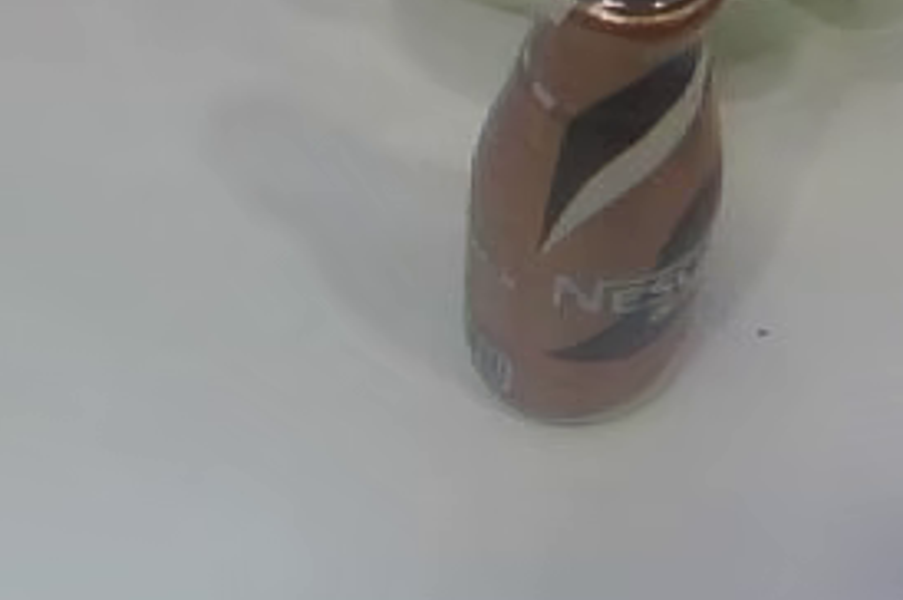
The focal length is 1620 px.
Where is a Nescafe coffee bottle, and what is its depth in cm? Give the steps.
Position in the image: (598, 150)
Edges: (511, 79), (716, 130)
Size in the image = √((716 − 511)² + (130 − 79)²) = 211 px
Real size ≈ 4.5 cm
Depth = focal length × real size / size in the image = 1620 × 4.5 / 211 = 34.5 cm
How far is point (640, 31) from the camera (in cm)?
31.2
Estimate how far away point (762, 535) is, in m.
0.406
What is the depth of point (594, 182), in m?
0.341
